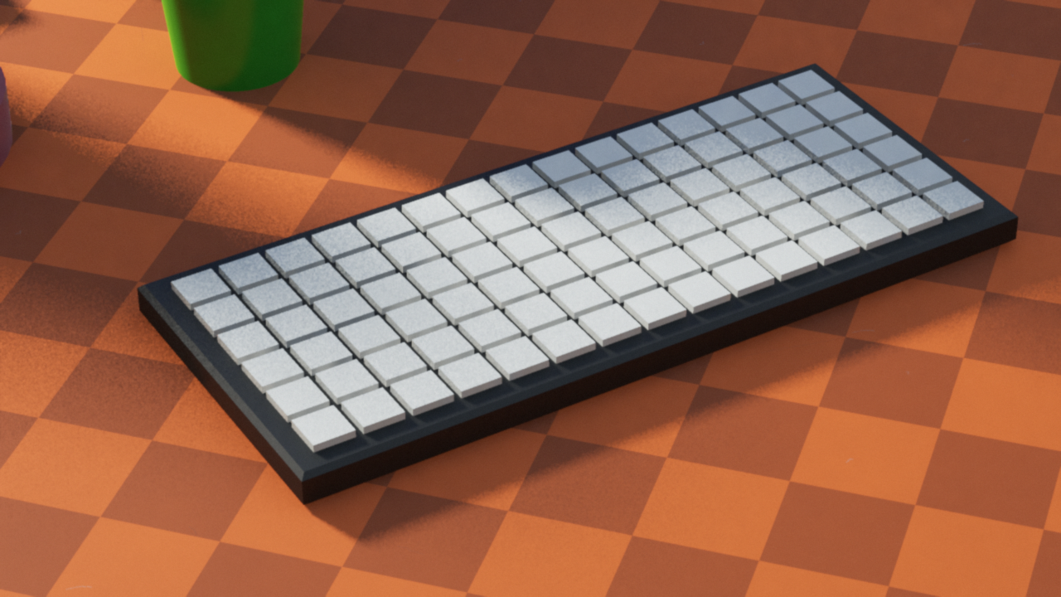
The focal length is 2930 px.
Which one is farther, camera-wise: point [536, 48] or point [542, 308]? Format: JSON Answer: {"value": "point [536, 48]"}
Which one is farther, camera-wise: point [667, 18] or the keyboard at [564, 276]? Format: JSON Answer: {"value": "point [667, 18]"}
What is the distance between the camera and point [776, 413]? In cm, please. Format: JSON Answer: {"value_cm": 101.9}
